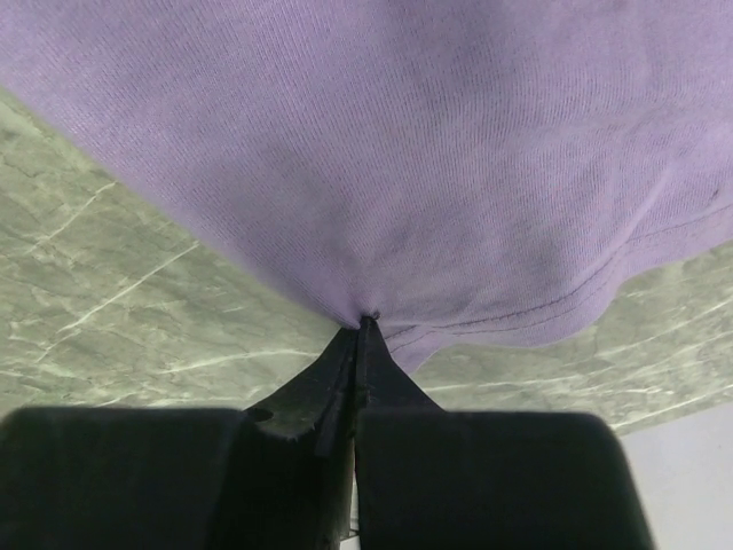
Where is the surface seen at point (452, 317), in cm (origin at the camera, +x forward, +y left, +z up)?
(14.9, -2.5, -1.5)

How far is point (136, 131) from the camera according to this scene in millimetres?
84

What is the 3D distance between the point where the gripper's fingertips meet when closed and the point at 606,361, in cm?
12.9

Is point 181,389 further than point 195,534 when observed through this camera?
Yes

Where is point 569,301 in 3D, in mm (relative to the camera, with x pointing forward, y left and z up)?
(150, -65, -10)

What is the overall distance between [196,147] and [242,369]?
0.09 metres

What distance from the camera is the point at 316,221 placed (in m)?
0.11

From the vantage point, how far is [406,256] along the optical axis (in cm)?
12.3

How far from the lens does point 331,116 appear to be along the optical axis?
3.50 inches

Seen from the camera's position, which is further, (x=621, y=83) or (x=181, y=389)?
(x=181, y=389)

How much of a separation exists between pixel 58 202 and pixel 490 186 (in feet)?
0.32

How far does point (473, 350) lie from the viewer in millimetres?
177

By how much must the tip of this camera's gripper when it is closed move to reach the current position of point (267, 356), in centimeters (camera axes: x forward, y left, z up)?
(0.5, 3.2, -1.0)

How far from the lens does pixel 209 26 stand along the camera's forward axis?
7.2 cm

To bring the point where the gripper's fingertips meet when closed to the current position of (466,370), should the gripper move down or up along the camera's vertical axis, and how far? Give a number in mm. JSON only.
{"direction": "down", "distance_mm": 23}

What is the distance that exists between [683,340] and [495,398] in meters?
0.09

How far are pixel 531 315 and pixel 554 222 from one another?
0.04m

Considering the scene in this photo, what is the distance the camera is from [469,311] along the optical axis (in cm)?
14.7

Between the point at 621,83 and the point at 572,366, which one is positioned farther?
the point at 572,366

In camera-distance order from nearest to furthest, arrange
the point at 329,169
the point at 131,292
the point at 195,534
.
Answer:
the point at 195,534 < the point at 329,169 < the point at 131,292

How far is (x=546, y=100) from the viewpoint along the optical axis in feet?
0.30

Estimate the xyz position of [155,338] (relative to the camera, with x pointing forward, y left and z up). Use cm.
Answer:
(13.6, 6.7, -2.0)

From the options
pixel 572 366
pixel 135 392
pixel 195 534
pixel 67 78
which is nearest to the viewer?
pixel 195 534

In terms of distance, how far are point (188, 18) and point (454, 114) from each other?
51mm

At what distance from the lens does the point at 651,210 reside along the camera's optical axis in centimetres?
12.5

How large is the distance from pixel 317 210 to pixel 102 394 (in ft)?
0.36

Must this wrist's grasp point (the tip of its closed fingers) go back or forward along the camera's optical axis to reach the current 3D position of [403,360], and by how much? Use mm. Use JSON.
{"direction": "forward", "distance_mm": 19}
